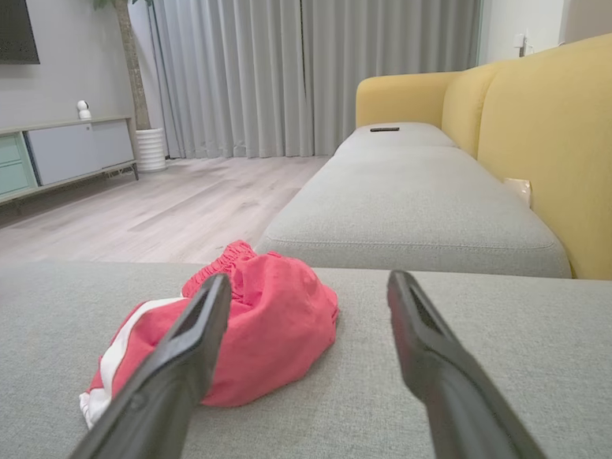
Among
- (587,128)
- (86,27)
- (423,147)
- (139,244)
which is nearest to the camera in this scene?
(587,128)

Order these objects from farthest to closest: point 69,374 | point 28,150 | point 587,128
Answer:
point 28,150, point 587,128, point 69,374

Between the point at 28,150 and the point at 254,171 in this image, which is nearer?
the point at 28,150

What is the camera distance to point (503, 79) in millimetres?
1289

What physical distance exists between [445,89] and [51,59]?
2.773m

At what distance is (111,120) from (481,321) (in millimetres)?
3129

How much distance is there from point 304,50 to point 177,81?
133.5cm

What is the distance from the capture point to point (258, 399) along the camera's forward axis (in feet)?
0.878

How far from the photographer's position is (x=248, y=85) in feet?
12.713

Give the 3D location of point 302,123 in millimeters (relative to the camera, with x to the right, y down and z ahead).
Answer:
(-36, -1031, 3875)

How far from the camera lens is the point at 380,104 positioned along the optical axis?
286.5cm

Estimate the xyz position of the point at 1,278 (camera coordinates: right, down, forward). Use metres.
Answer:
(-0.430, 0.068, 0.534)

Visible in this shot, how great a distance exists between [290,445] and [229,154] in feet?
13.400

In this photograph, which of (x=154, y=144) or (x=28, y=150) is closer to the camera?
(x=28, y=150)

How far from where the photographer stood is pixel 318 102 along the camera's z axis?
3795 millimetres

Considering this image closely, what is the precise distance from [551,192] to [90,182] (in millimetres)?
3285

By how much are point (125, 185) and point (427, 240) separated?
283.5cm

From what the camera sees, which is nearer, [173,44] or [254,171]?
[254,171]

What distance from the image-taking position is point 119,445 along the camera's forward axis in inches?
2.35

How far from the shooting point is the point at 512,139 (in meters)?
1.098

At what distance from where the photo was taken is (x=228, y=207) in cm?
224.9

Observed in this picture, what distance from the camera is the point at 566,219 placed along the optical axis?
2.324 ft

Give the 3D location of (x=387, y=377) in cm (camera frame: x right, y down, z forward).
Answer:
(6.0, 10.9, 28.0)
